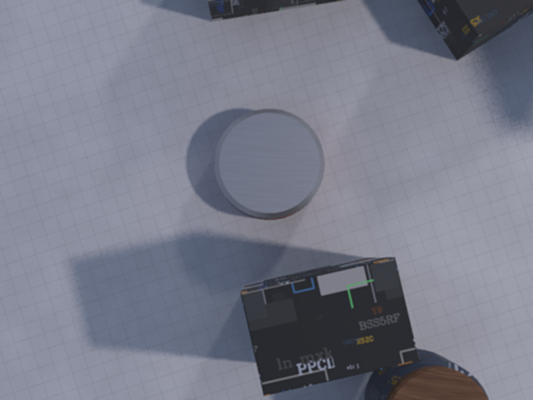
Operator: Can you tell if the box located at (328, 323) is more than 200 mm away from the camera? (Y/N)
Robot: Y
Operator: Taking depth into account, what's the distance between the box located at (328, 323) and the can located at (269, 164) (mm)?
Robot: 178 mm
Operator: Which of pixel (366, 325) and pixel (237, 199) is the camera farther from?
Robot: Pixel (237, 199)
Operator: Camera-wise, pixel (468, 380) or pixel (172, 27), which is closer?
Robot: Pixel (468, 380)
